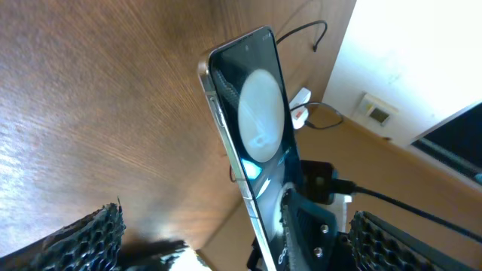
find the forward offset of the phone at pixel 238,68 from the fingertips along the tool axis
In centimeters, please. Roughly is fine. 6 cm.
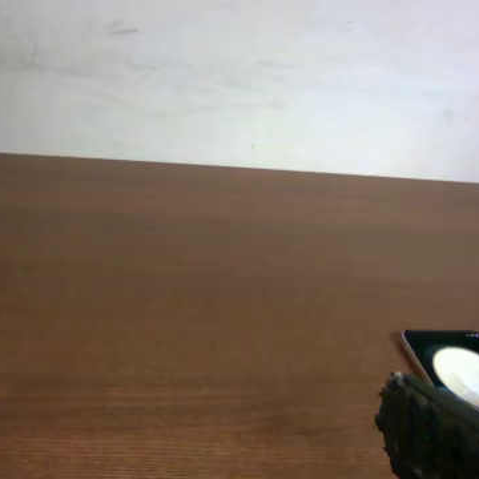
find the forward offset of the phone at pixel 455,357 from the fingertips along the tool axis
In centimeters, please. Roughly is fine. 19 cm.
